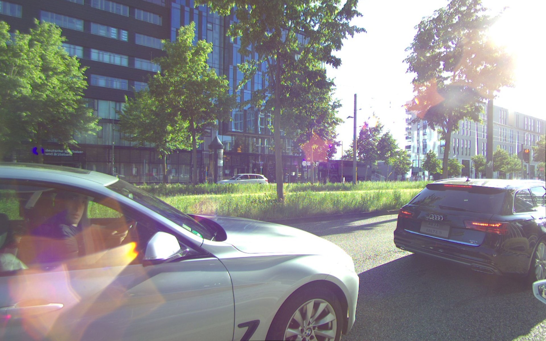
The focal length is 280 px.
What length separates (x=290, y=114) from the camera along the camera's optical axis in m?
21.3

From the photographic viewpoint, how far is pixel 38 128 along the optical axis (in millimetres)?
24013

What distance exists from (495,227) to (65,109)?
29144 mm

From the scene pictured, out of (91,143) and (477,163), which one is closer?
(91,143)

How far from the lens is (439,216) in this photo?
4.07m

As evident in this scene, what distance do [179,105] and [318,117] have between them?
11.1 m

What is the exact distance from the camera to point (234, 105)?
29.3 ft

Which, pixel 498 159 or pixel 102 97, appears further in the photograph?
pixel 498 159

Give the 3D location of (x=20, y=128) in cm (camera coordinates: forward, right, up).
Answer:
(2439, -2220, 371)

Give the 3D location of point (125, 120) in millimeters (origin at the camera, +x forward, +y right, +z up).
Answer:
(28118, -14995, 5041)

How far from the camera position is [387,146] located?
28.0m

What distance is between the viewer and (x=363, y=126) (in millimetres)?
44217

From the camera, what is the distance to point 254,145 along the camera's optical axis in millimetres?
55350

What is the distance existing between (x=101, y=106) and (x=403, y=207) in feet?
140

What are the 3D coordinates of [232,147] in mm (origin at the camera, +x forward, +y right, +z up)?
(58071, -8825, 4978)

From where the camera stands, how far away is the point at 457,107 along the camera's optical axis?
1267cm

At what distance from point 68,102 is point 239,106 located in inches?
840

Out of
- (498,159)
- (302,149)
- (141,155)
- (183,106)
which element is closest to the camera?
(183,106)

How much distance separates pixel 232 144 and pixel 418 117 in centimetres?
4629

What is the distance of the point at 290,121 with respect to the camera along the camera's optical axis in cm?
2101

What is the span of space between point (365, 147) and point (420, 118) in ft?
94.4

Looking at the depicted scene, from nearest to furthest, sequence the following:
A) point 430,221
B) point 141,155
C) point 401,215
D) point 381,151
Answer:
1. point 430,221
2. point 401,215
3. point 381,151
4. point 141,155

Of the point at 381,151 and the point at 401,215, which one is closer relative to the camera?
the point at 401,215
